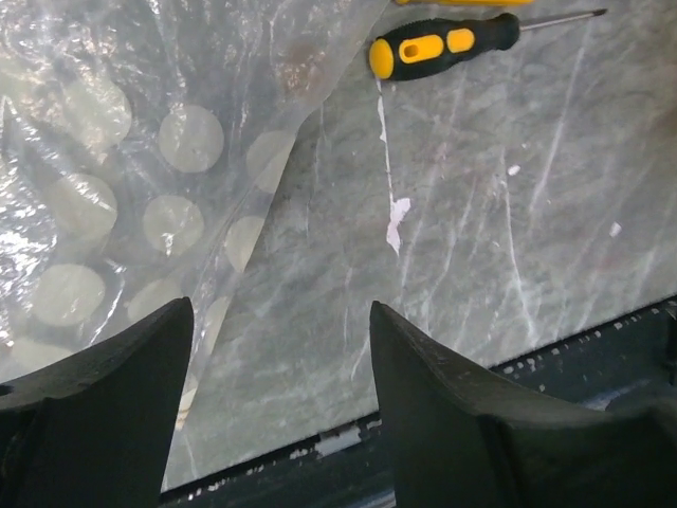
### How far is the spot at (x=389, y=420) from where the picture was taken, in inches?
4.5 inches.

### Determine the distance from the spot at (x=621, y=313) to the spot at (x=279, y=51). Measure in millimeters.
321 millimeters.

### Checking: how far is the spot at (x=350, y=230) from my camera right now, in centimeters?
25.4 centimeters.

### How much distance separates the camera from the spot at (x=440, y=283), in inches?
11.4 inches.

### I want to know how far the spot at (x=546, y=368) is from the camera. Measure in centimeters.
34.9 centimeters.

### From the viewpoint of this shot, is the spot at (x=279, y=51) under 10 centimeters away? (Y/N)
N.

